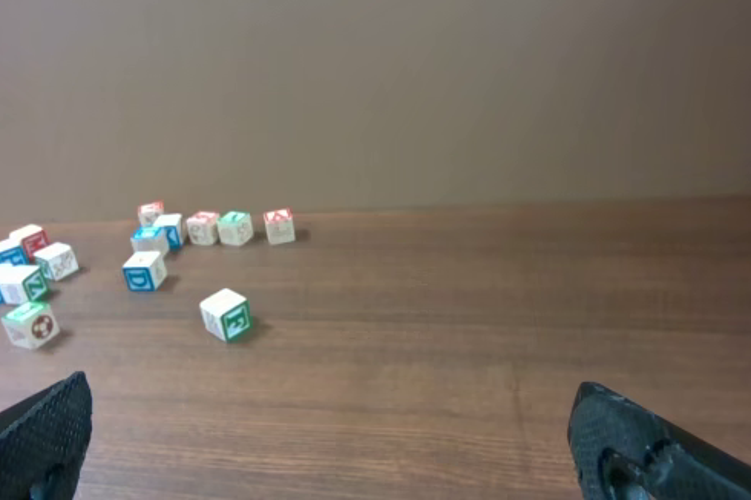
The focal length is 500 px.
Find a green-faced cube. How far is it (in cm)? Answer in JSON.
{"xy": [23, 286], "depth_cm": 50.0}
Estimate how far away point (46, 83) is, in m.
0.626
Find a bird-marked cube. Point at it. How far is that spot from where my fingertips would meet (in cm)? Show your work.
Where the fingertips would meet: at (330, 405), depth ≈ 9.5 cm
Bird-marked cube: at (146, 264), depth ≈ 50.5 cm
Forward = object depth − fingertip depth = 50.5 − 9.5 = 41.0 cm
Right of the fingertips ≈ -18.8 cm
Down from the fingertips ≈ 0.8 cm
Total distance = √(forward² + right² + down²) = √(41.0² + (-18.8)² + 0.8²) = 45.1 cm
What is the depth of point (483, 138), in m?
0.594
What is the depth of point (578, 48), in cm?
53.7
